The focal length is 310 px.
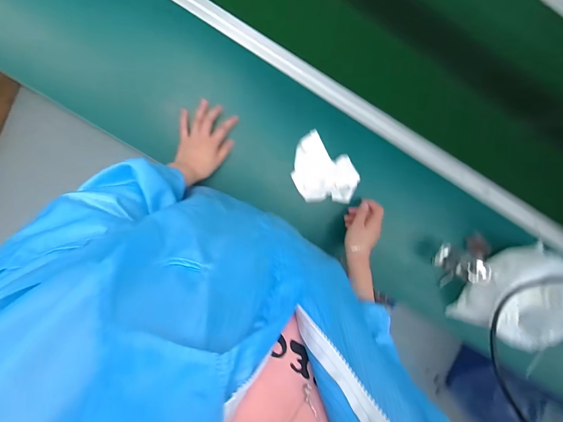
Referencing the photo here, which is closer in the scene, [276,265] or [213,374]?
[213,374]

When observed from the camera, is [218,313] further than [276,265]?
No

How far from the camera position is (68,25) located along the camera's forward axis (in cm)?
61.9

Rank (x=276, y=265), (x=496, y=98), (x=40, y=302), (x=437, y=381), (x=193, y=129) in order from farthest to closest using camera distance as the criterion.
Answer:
(x=437, y=381), (x=496, y=98), (x=193, y=129), (x=276, y=265), (x=40, y=302)

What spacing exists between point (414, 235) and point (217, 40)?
0.632 m

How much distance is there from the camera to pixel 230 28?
25.54 inches

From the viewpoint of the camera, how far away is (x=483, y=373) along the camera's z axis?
1.278 metres

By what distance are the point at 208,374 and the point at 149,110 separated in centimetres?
70.8

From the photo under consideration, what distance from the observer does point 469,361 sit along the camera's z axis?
1.323 m

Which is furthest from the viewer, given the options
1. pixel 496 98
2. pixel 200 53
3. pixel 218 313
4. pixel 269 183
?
pixel 496 98

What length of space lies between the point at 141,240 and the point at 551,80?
1139mm

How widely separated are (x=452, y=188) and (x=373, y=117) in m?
0.240

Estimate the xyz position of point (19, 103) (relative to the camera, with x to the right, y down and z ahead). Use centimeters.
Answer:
(-109.1, -44.7, 120.7)

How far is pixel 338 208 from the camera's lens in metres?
0.705

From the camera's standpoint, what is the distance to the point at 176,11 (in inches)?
24.87

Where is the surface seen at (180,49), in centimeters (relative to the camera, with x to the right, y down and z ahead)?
(-23.1, -36.8, 67.2)

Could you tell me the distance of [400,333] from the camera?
60.41 inches

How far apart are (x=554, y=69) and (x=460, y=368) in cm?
115.8

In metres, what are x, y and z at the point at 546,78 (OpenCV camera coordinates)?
(0.747, -0.378, 0.898)

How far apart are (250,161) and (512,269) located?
612 millimetres

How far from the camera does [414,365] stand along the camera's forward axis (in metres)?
1.499

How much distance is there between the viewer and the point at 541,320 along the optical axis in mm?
637

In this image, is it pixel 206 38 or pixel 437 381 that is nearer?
pixel 206 38
